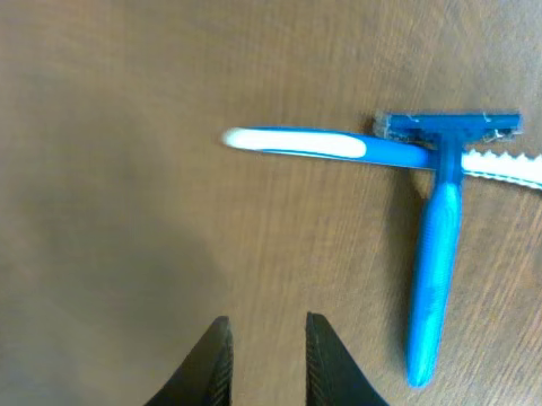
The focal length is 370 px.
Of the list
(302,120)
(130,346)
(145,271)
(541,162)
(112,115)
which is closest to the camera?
(541,162)

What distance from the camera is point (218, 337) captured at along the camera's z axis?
0.08 m

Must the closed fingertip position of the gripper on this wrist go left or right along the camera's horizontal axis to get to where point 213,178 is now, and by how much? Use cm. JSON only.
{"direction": "left", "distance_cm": 2.3}

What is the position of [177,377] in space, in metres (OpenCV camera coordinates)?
(-0.017, 0.032, 0.066)

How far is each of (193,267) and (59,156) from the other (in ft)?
0.29

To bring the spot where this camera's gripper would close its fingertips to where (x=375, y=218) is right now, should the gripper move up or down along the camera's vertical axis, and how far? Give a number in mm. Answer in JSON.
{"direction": "up", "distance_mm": 28}

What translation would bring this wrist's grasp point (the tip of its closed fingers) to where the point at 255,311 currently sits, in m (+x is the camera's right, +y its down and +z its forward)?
(-0.004, 0.019, 0.086)

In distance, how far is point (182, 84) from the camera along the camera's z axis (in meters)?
0.15

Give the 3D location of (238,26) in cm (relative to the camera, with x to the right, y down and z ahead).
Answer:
(-1.3, -6.9, 14.2)

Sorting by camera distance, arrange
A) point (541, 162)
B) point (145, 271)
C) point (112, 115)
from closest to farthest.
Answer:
point (541, 162) → point (112, 115) → point (145, 271)

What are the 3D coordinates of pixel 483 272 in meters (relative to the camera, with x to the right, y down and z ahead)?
(0.084, 0.027, 0.146)

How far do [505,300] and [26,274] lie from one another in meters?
0.25

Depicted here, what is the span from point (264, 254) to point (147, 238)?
0.06 metres

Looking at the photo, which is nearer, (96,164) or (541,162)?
(541,162)

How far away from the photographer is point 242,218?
0.17m

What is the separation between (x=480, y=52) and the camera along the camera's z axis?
12.4 centimetres

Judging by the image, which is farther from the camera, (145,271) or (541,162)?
(145,271)

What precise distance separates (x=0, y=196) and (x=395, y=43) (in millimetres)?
218

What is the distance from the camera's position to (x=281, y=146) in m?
0.14

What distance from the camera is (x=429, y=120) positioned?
12.8 cm

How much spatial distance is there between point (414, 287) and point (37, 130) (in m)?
0.19

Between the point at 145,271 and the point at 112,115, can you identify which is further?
the point at 145,271

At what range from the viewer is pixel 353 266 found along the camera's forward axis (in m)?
0.16

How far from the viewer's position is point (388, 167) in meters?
0.14

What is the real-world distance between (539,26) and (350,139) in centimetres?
6.7

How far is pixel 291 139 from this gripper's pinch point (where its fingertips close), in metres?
0.07

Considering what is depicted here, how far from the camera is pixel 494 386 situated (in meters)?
0.16
